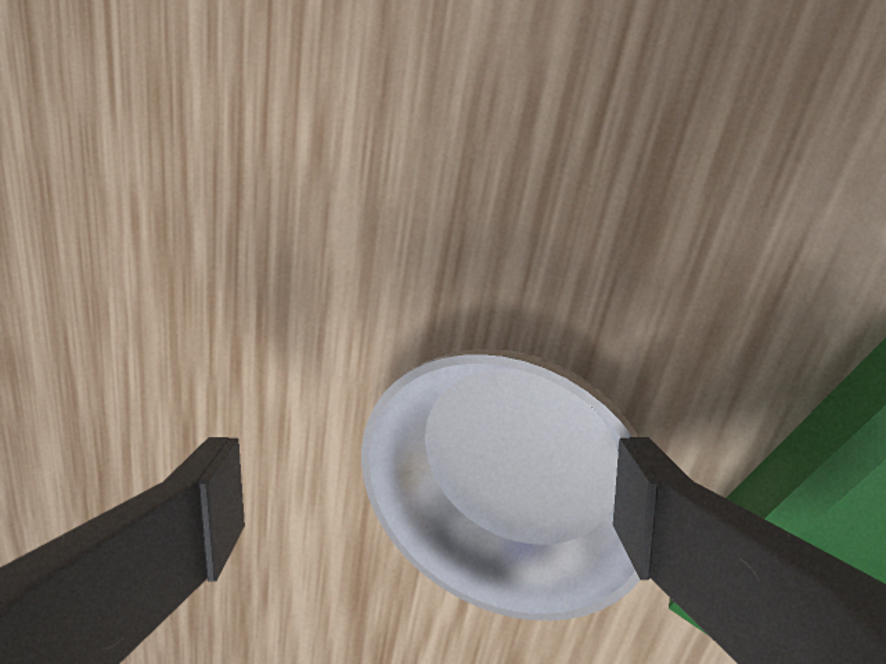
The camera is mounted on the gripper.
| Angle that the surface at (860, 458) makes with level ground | 0 deg |
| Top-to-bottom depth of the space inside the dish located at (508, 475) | 1.8 cm |
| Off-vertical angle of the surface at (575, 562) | 38 deg |
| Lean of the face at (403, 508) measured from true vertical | 24 deg |
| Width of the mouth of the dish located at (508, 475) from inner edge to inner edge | 7.7 cm |
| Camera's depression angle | 58 deg |
